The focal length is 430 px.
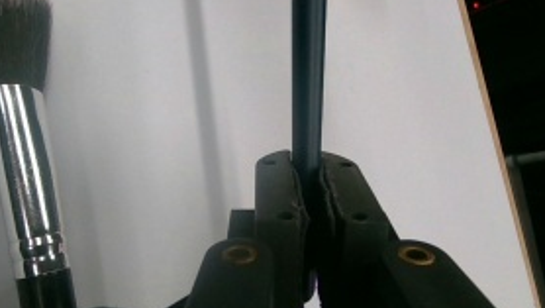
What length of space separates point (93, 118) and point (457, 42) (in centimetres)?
34.8

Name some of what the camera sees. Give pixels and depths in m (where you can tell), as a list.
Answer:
- dark handle (308,55)
- silver ferrule (26,167): 0.100 m

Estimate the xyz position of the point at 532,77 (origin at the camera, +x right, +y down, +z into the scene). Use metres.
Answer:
(0.914, -0.268, 1.518)

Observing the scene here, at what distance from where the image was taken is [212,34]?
0.567 ft

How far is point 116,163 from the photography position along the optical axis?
130 mm

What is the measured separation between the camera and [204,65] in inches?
6.52

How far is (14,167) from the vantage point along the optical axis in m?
0.098

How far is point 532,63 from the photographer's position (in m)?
1.547

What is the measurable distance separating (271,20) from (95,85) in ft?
0.322

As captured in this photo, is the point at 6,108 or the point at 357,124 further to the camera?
the point at 357,124

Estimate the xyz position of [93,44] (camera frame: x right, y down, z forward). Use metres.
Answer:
(-0.056, -0.034, 0.134)

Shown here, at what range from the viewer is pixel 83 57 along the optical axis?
0.427 feet

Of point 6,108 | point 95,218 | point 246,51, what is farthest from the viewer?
point 246,51

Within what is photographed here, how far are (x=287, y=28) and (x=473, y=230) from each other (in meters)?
0.215

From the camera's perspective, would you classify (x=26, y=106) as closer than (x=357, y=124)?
Yes

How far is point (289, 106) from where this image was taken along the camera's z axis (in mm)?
197

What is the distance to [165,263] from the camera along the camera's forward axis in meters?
0.134

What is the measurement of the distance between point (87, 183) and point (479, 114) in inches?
13.97
